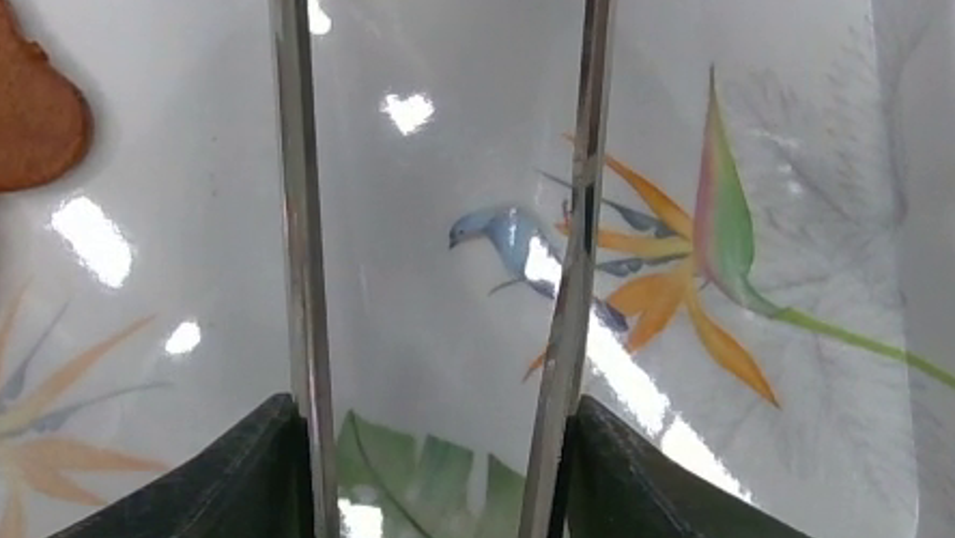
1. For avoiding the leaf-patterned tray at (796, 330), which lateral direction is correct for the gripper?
left
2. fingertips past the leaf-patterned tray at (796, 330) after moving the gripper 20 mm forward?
no
